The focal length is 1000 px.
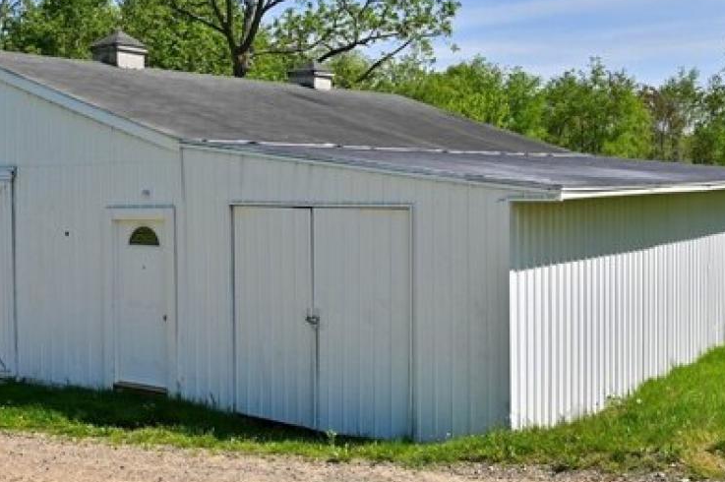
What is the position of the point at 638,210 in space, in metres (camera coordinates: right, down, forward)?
(3.11, -0.35, 11.59)

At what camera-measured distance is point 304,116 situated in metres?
15.7

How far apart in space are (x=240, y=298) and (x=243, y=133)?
261cm

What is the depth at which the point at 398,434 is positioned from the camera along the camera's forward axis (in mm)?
9635

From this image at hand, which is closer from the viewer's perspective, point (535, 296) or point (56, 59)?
point (535, 296)

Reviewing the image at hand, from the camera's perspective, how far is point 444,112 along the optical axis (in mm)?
22805

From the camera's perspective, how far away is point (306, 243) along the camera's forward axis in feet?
33.2

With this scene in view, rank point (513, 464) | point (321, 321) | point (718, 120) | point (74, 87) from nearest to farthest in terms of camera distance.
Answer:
point (513, 464), point (321, 321), point (74, 87), point (718, 120)

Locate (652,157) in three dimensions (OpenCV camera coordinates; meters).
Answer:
(16.31, -4.73, 57.84)

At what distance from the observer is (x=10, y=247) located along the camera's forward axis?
12.8 meters

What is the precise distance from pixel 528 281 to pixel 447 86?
37.4 metres

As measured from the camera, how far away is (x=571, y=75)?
161 ft

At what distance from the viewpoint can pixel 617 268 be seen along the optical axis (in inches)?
429

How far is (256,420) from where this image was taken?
10604 mm

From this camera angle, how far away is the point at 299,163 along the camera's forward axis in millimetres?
10047

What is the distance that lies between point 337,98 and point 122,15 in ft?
57.8

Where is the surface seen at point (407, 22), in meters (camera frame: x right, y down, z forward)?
(1.43, -6.96, 31.68)

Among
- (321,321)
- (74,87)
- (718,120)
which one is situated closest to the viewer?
(321,321)

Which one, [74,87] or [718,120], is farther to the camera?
[718,120]

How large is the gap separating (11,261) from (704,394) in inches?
332

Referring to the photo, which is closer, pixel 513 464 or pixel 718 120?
pixel 513 464

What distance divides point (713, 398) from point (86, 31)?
2887 cm

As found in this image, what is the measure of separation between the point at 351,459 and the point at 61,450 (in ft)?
9.20
